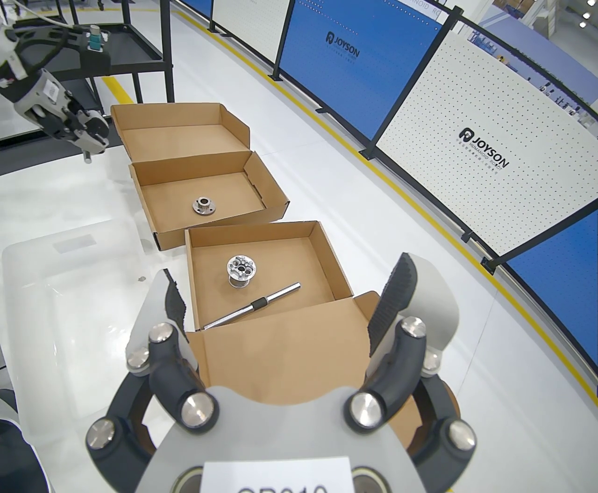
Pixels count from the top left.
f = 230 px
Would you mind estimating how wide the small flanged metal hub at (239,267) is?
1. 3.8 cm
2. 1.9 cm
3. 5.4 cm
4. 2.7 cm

3.

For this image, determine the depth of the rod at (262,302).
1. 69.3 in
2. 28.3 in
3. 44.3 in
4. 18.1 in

4.

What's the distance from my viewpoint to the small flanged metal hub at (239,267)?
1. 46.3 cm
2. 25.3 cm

1.

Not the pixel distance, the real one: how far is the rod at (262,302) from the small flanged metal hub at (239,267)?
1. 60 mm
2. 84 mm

2.

